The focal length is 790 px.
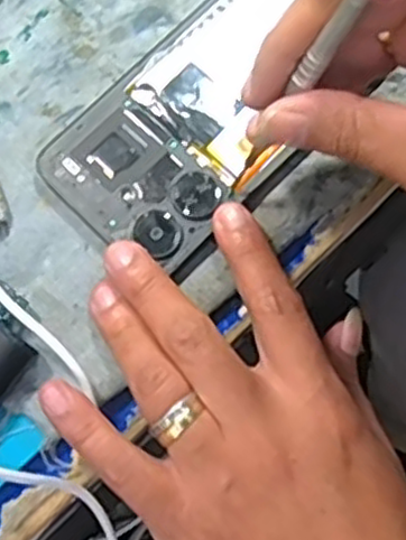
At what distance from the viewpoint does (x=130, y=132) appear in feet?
1.073

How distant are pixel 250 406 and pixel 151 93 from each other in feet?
0.451

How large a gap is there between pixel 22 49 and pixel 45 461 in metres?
0.176

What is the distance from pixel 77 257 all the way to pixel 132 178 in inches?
1.55

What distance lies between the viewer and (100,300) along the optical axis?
12.21 inches

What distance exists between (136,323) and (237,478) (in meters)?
0.066

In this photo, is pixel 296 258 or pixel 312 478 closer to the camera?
pixel 312 478

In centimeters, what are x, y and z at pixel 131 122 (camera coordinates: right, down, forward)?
(-3.0, -6.3, 32.8)

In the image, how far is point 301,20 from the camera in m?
0.239

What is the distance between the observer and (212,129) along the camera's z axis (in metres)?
0.328

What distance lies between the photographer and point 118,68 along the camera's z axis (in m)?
0.341

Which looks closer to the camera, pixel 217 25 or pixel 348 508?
pixel 348 508

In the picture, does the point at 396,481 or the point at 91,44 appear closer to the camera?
the point at 396,481

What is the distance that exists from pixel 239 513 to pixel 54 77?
7.69 inches

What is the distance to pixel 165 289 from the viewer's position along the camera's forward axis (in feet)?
0.968

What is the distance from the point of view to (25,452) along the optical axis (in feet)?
0.999

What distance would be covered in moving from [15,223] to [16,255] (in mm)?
15

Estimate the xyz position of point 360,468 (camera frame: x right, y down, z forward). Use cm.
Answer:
(5.3, 6.7, 28.0)

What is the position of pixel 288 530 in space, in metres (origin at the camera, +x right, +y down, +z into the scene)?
(0.028, 0.085, 0.272)

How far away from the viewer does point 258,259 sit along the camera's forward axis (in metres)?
0.301

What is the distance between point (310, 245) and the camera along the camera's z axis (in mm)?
330
